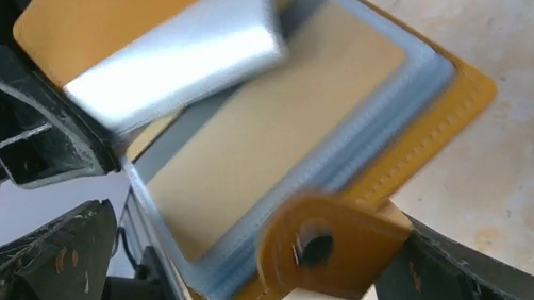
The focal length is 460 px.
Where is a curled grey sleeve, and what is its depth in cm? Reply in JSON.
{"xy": [170, 73], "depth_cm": 14.8}
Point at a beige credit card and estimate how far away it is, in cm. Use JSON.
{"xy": [277, 143], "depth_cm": 13.2}
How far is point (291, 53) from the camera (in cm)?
13.6
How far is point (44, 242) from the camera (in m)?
0.103
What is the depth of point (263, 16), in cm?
13.0
